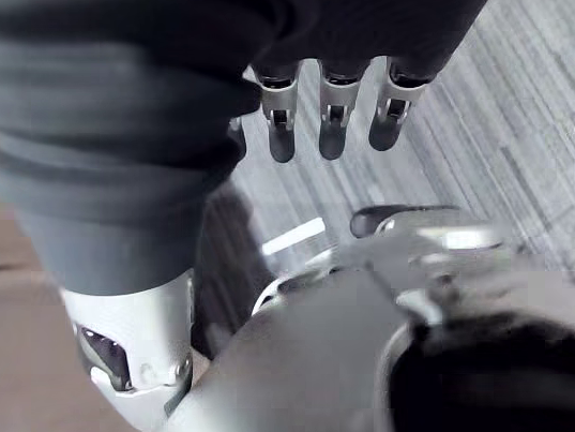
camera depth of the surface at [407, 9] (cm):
6.8
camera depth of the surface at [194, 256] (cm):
7.5
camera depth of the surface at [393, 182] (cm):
59.7
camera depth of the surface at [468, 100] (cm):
58.2
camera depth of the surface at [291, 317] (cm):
10.2
